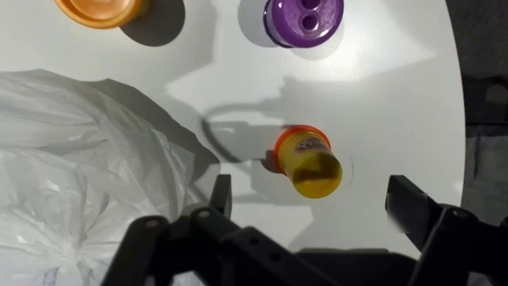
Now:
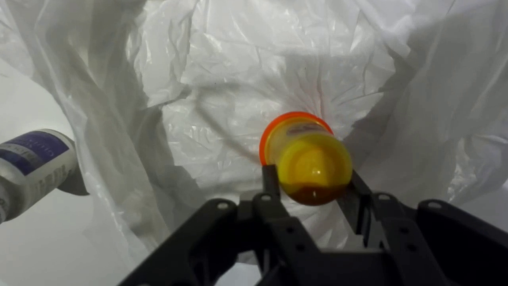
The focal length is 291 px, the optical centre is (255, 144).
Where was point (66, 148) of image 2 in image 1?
out of view
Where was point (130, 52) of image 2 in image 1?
out of view
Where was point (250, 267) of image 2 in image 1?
out of view
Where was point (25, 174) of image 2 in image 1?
out of view
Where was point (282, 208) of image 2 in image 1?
on the gripper
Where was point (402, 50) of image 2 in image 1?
hidden
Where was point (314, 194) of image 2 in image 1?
moved
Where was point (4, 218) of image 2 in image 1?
out of view
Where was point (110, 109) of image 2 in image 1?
out of view
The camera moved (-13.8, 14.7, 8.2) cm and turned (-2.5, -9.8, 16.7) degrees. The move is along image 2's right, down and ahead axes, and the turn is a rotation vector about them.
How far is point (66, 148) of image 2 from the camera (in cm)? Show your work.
Same point in image 1: out of view, so can't triangulate
Estimated depth ≈ 22.7 cm
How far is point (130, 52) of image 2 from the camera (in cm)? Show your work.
Same point in image 1: out of view, so can't triangulate
Estimated depth ≈ 20.2 cm
